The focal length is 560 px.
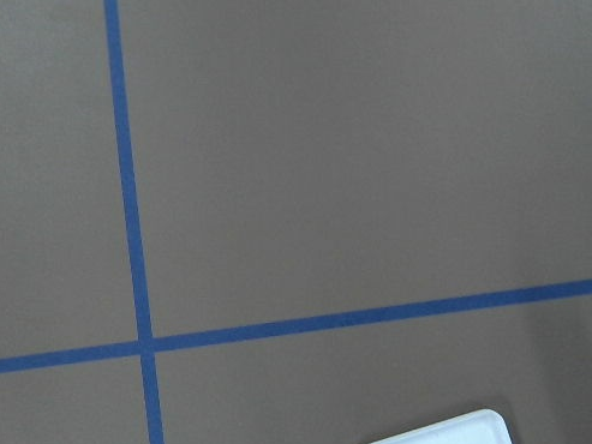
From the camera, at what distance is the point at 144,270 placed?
1.297 ft

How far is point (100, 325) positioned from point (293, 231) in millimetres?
150

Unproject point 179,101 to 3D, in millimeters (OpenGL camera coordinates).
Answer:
(-83, 86, -407)

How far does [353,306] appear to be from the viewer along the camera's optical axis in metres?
0.376

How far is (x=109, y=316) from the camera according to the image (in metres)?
0.394

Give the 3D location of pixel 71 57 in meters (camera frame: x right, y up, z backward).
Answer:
(-0.163, 0.120, -0.420)

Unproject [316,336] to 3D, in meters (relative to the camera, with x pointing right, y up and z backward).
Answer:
(0.014, -0.078, -0.377)

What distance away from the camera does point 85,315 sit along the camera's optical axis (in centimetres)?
39.6

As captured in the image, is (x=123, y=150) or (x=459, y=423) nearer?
(x=459, y=423)

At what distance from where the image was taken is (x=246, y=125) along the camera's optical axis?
0.399m

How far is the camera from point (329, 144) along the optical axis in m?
0.391

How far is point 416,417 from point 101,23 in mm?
357

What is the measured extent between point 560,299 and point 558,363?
4.2 cm

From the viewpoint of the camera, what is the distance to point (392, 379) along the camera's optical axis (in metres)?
0.368

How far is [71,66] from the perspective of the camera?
41.9cm

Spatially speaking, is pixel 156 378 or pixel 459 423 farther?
pixel 156 378

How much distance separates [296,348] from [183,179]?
0.142 m

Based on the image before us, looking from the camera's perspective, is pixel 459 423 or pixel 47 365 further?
pixel 47 365

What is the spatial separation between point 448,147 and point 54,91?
0.936ft

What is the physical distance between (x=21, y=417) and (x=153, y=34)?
287 millimetres

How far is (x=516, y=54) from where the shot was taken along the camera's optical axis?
15.08 inches
